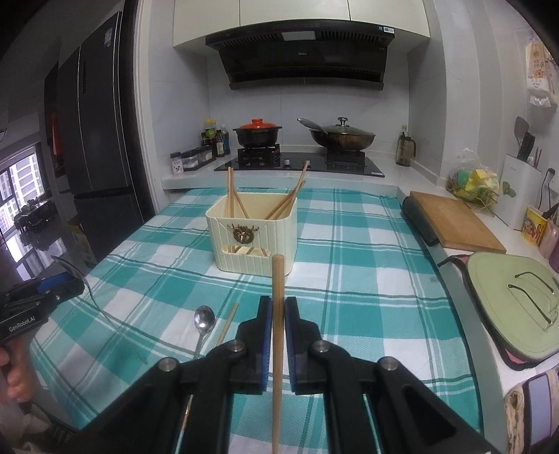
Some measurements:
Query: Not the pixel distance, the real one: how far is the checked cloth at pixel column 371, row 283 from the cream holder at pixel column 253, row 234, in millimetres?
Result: 242mm
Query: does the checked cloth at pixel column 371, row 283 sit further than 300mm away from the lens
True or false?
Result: true
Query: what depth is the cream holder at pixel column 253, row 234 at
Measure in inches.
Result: 15.1in
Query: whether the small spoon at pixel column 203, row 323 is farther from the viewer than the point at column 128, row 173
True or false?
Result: false
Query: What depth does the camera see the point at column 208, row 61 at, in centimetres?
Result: 111.7cm
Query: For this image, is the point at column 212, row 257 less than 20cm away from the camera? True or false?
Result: false
